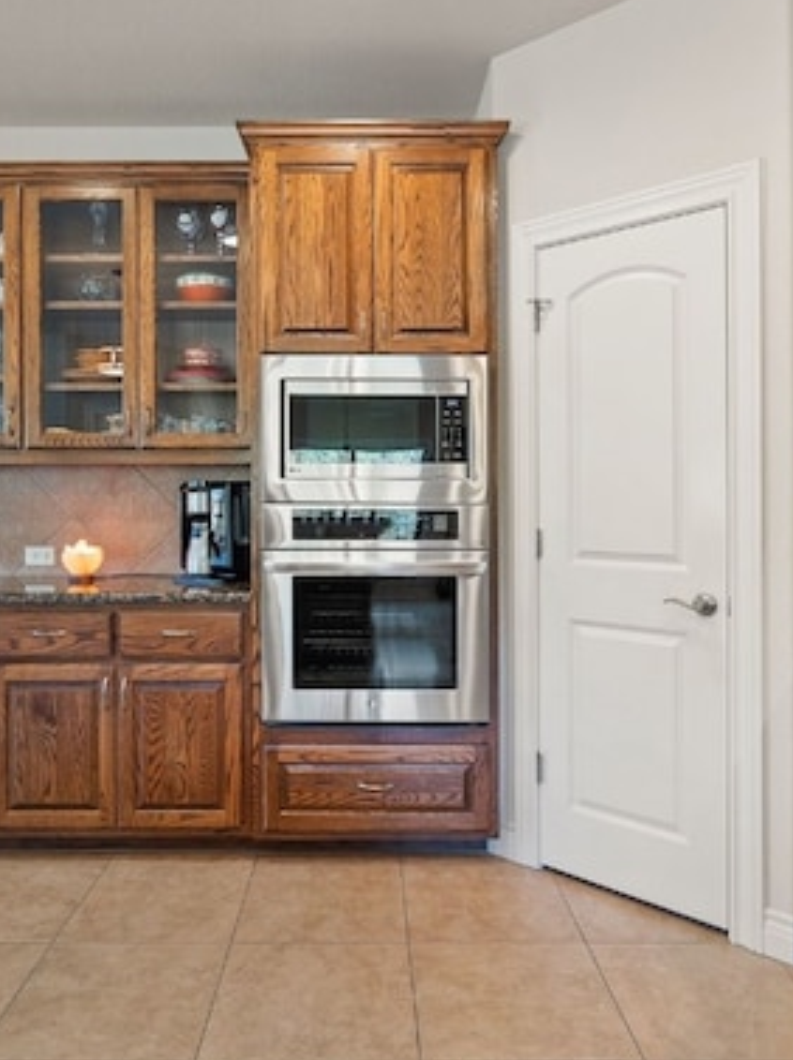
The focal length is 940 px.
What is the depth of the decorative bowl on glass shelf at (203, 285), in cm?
352.0
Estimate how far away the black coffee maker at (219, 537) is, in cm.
343.2
